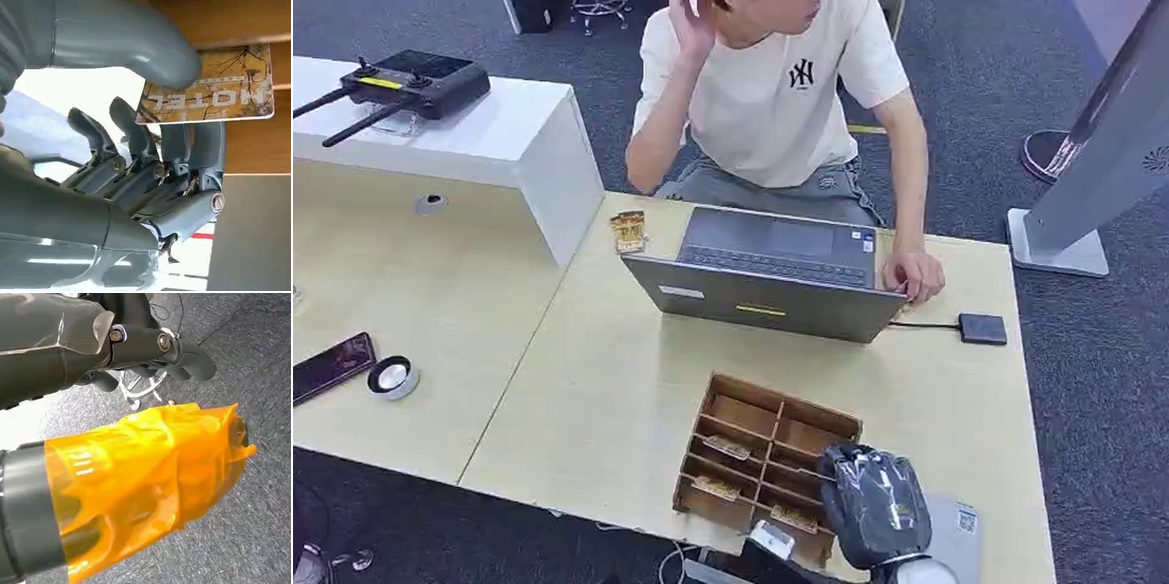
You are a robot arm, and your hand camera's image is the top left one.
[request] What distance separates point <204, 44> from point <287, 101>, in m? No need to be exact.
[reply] About 0.09 m.
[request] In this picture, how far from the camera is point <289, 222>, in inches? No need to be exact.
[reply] About 10 in.
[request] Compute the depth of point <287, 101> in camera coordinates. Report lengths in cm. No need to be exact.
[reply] About 18 cm.
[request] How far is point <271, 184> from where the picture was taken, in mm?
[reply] About 298 mm.
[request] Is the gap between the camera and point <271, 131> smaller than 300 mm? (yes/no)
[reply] Yes.
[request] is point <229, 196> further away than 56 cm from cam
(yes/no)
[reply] No.
